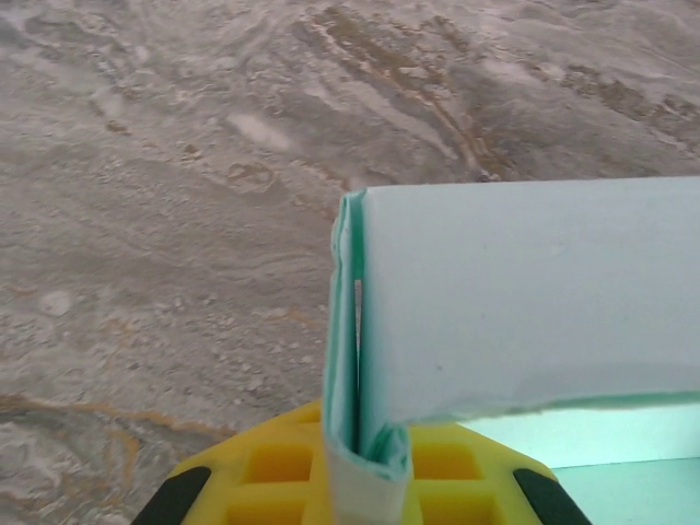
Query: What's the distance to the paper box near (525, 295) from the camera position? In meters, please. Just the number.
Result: 0.067
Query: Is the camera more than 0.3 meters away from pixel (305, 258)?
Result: no
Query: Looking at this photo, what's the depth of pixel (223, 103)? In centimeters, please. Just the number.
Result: 21.0
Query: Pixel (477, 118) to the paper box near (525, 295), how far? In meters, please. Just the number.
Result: 0.198
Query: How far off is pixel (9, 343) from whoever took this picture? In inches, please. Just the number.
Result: 6.2
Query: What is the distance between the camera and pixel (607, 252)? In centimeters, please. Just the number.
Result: 7.2
